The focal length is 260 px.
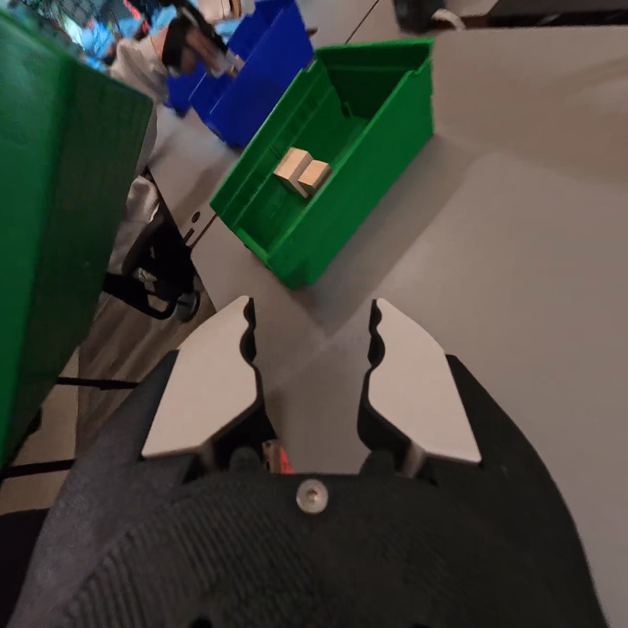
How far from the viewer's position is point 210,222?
0.635 meters

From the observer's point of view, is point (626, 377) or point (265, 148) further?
point (265, 148)

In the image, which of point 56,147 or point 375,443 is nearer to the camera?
point 375,443

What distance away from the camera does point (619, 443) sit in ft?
0.610

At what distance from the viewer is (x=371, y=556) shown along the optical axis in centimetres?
4.3

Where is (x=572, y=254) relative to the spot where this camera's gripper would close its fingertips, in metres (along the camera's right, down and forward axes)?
(0.229, -0.046, 0.088)

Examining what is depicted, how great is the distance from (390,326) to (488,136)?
0.342 m

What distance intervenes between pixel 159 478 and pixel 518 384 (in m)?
0.270

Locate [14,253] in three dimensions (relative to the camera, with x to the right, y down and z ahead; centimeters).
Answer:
(-13.6, -2.8, 12.0)

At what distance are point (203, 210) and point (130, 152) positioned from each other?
0.491m

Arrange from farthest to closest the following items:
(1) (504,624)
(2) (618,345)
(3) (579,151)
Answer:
(3) (579,151), (2) (618,345), (1) (504,624)

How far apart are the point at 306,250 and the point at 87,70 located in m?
0.240

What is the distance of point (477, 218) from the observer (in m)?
0.289

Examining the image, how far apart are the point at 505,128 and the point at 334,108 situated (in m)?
0.269

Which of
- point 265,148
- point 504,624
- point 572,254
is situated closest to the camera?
point 504,624

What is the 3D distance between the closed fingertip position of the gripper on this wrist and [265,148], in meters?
0.390

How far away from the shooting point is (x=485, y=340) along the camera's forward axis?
0.250m

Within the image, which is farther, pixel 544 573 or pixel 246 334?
pixel 246 334

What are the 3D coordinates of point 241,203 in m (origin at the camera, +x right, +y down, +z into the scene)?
(-0.125, -0.189, 0.452)

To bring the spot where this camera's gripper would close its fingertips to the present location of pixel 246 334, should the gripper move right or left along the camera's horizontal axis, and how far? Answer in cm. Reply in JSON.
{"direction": "left", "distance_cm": 2.5}

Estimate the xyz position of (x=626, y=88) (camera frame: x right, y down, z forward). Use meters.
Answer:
(0.294, -0.212, 0.248)

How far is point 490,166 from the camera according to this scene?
0.976 feet

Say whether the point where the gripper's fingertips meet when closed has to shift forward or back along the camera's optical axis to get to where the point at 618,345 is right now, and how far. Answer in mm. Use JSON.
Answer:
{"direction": "forward", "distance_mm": 55}

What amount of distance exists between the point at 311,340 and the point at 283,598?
32.1 centimetres

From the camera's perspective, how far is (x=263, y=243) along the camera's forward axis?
0.473 meters

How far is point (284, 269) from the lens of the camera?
0.331m

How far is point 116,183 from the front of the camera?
0.673 feet
